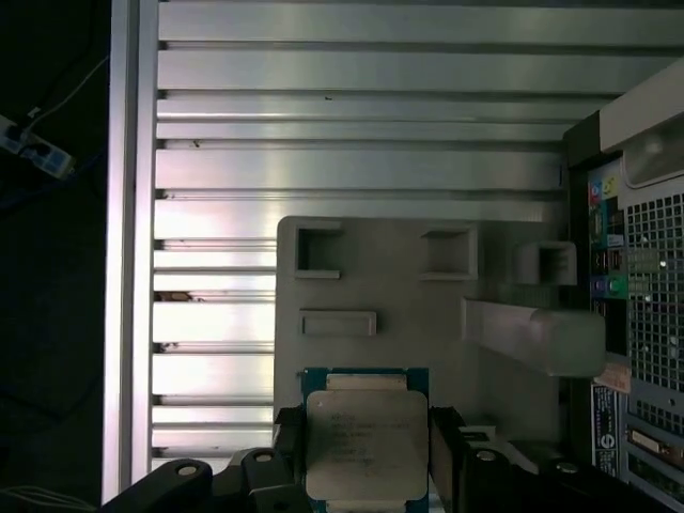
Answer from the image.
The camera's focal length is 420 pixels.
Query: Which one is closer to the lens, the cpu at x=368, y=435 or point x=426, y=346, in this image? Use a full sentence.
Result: From the camera's viewpoint, the closer of the cpu at x=368, y=435 and point x=426, y=346 is the cpu at x=368, y=435.
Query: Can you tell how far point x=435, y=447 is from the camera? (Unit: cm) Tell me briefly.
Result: Point x=435, y=447 appears at a camera distance of 14 centimeters.
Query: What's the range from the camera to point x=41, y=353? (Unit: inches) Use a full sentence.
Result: The estimated depth of point x=41, y=353 from the camera is 44 inches.
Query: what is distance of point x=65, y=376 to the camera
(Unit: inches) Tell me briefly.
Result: Looking through the camera, point x=65, y=376 is about 44 inches away.
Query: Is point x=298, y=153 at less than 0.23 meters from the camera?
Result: nope
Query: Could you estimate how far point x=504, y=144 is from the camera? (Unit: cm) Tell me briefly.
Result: The depth of point x=504, y=144 is 33 centimeters.
